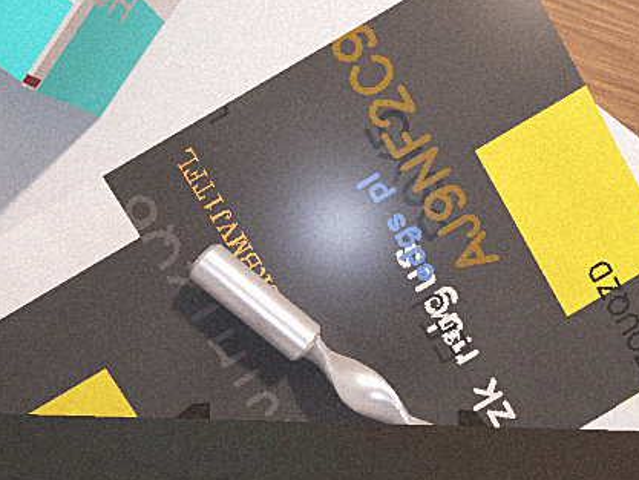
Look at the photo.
Question: Distance of the book near (367, 221) relative to the surface at (463, 177)? Roughly is fine.
Answer: About 30 millimeters

Question: Give me the direct distance from the surface at (360, 83) to the surface at (278, 243). Roughly is fine.
Answer: About 50 millimeters

Question: How far from the camera would you say the book near (367, 221) is? Roughly is fine.
Answer: About 126 millimeters

Question: Please tell me the depth of the surface at (463, 177) as seen from the camera. Roughly is fine.
Answer: About 123 millimeters

